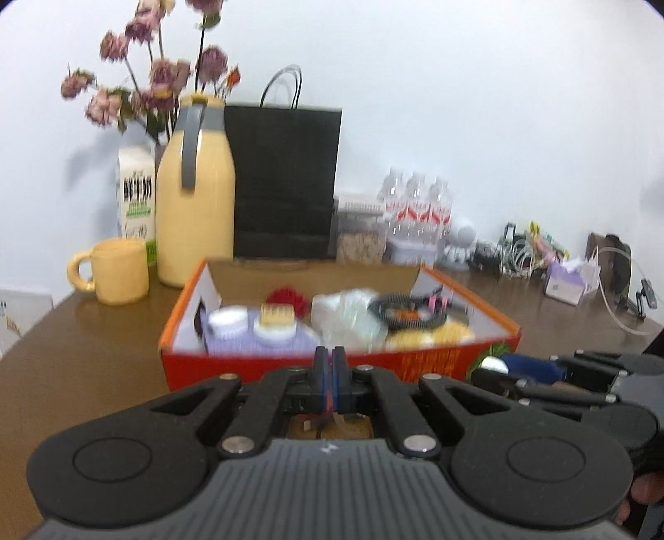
The spot at column 218, row 286 further away than the spot at column 516, row 42?
no
How much is the distance from the spot at column 337, row 88 to the spot at column 517, row 85? (in cm)
57.3 centimeters
What distance is there between the spot at column 218, row 286 and the spot at column 516, row 42? (in cm)
107.4 centimeters
Depth to the spot at column 577, row 203, please. (in cm)
84.8 centimeters
Can you tell how much farther the camera is from the spot at column 517, row 85 than from the spot at column 72, row 316? (in cm)
35.7 centimeters
What's the distance between the spot at column 311, row 185 and the spot at column 72, row 316? (in cm)
48.4 centimeters
Please tell me the depth of the spot at column 337, row 88 as seen from the camera. (in cm)
63.0 centimeters
